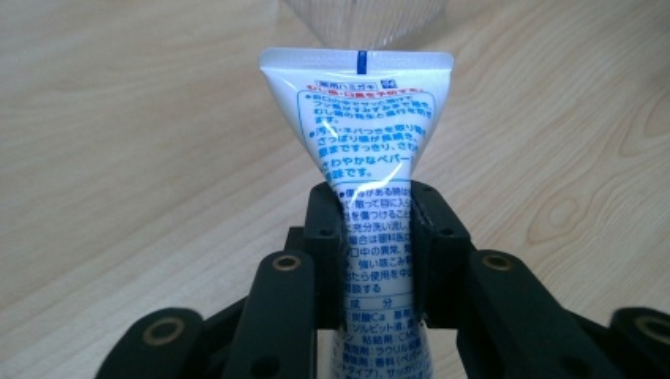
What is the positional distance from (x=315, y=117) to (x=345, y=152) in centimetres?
1.3

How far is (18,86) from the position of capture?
7.86 inches

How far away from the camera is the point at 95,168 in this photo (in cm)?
18.8

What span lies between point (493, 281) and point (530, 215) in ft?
0.537

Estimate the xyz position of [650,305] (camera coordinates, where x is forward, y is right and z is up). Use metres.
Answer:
(0.192, 0.178, -0.065)

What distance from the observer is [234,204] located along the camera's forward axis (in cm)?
18.8

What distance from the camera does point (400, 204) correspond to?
0.092 meters

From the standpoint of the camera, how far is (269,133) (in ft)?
0.675

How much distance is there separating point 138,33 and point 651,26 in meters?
0.385

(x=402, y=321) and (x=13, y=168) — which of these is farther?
(x=13, y=168)

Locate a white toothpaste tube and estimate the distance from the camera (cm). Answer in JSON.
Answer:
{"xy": [359, 119], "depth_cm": 9.6}

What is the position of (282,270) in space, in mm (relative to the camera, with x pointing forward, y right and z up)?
(69, -11, -16)

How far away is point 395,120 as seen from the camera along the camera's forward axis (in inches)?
3.76

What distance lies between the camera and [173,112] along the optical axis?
20.4 centimetres

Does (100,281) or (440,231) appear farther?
(100,281)

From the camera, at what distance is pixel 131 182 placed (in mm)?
187

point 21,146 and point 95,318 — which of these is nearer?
point 95,318

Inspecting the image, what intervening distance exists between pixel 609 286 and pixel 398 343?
0.583ft
